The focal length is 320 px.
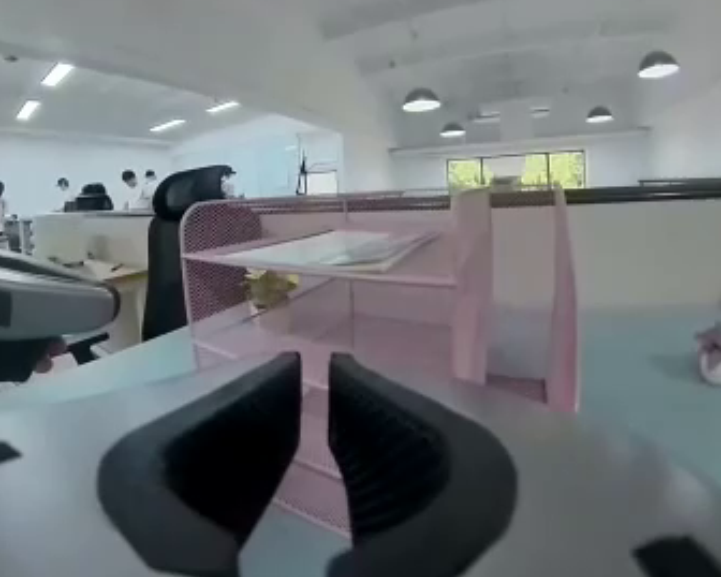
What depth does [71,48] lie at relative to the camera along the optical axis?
133.9 centimetres

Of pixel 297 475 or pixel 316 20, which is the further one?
pixel 316 20

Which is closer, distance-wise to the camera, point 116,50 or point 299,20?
point 116,50

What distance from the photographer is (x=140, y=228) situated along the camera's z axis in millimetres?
1255

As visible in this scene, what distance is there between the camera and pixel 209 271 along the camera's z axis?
290 mm

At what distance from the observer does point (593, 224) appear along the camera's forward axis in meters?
0.66

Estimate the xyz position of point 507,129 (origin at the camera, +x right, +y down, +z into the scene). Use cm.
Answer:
(279.7, -276.0, 526.8)

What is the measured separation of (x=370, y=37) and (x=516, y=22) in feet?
6.78

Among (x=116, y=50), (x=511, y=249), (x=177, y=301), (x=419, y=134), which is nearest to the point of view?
(x=511, y=249)

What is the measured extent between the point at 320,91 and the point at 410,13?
1.66 meters

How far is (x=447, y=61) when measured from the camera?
13.592 ft

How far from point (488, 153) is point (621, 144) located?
2.52 metres

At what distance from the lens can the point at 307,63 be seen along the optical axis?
3.59 metres

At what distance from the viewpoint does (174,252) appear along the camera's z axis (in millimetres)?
943

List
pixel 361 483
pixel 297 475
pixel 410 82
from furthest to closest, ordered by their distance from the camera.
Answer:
pixel 410 82
pixel 297 475
pixel 361 483

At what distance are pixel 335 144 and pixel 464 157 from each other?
2.55 m

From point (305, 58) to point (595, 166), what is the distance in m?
5.43

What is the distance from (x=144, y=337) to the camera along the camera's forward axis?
0.99m

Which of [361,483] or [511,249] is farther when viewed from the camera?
[511,249]

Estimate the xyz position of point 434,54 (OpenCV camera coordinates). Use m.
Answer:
(1.200, -3.344, 3.920)

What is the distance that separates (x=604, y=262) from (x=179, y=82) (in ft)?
10.70

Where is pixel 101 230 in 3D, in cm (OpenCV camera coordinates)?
(-135.5, -23.3, 138.3)

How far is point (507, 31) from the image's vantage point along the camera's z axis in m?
3.44
